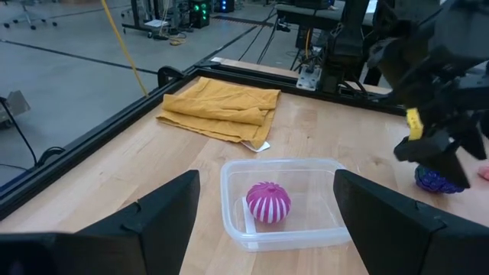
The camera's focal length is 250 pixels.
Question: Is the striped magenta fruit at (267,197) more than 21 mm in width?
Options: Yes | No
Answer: Yes

